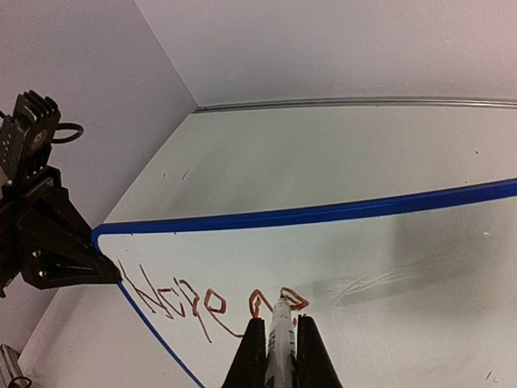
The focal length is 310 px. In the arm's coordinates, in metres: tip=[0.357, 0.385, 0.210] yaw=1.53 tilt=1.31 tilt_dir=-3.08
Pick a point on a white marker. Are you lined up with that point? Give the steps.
White marker: pixel (281, 372)
Spot straight below the gripper: (352, 377)
Error right in the image ≈ 0.004 m
Error up in the image ≈ -0.020 m
Image right, in the arm's axes = (cos(yaw), sin(yaw)) = (cos(1.53), sin(1.53)) = (0.041, 0.999)
Image up, in the arm's axes = (-sin(yaw), cos(yaw)) = (-0.999, 0.041)
Move = error right × image right + error up × image up = 0.004 × (0.041, 0.999) + (-0.020) × (-0.999, 0.041) = (0.020, 0.003) m
Target = tip + move = (0.357, 0.385) + (0.020, 0.003) = (0.377, 0.388) m
Length of the move = √(0.020² + 0.003²) = 0.02022 m
Lined up (within 0.02 m)? 0.02022 ≥ 0.02, so no
